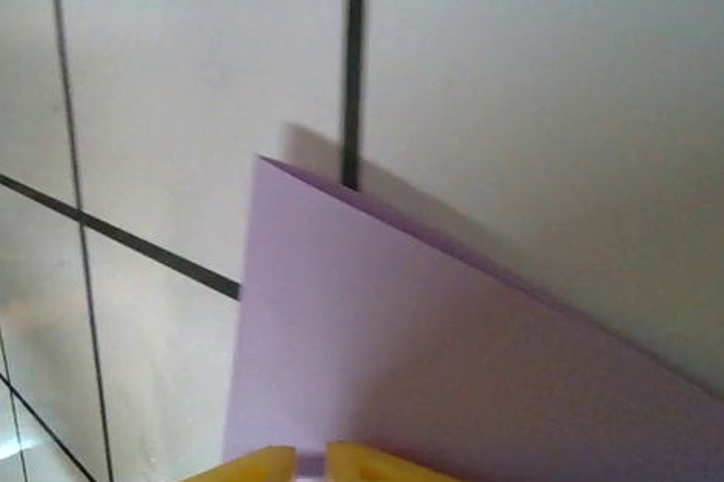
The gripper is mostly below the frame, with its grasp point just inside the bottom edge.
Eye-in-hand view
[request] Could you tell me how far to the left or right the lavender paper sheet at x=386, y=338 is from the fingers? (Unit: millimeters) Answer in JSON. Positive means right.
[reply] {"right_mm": 10}
